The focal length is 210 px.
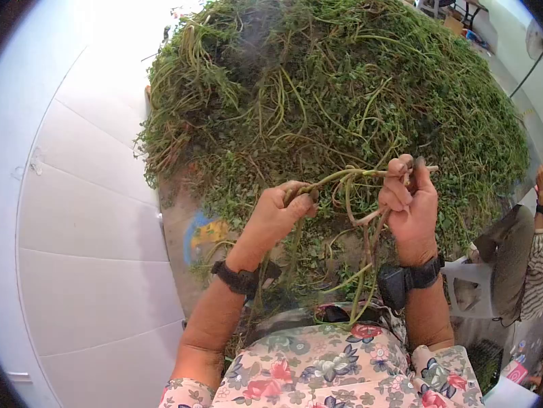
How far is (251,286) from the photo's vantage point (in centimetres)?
28.2

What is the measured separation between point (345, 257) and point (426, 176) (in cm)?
22.8

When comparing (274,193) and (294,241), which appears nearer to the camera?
(274,193)

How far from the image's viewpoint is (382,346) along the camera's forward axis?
0.18 meters

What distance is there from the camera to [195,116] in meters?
0.47

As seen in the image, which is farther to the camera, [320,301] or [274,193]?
[320,301]

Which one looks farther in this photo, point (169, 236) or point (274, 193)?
point (169, 236)

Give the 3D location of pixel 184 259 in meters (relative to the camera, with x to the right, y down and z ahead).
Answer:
(-0.210, 0.131, 0.457)

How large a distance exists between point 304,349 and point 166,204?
462 mm

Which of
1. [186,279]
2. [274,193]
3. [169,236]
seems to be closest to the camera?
[274,193]

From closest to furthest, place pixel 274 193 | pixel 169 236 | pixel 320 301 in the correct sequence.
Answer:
pixel 274 193
pixel 320 301
pixel 169 236

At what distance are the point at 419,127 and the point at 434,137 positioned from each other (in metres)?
0.04

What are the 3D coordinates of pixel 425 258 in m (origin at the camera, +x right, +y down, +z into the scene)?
(0.197, 0.069, 0.208)

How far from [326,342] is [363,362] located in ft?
0.21

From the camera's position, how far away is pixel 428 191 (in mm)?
206

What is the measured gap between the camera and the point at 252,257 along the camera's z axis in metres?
0.27

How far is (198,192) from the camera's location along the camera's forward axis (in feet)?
1.59

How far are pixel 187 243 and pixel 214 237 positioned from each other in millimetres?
78

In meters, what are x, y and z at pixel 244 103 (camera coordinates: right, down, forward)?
(-0.065, -0.239, 0.452)

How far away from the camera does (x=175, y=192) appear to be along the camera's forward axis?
505mm

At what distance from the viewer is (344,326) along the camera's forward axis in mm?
238

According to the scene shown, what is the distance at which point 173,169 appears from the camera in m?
0.52

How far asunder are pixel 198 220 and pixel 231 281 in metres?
0.25
